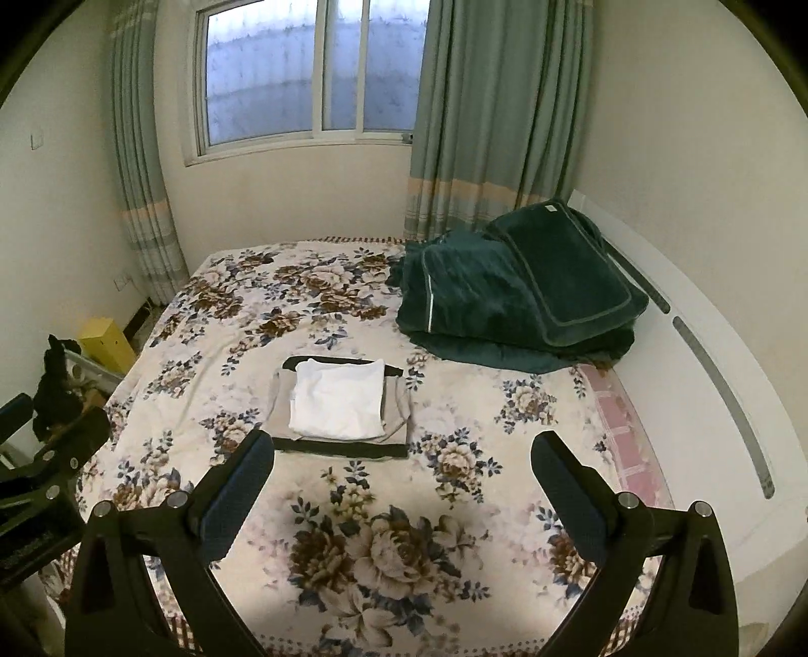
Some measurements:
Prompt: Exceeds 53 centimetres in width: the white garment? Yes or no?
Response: no

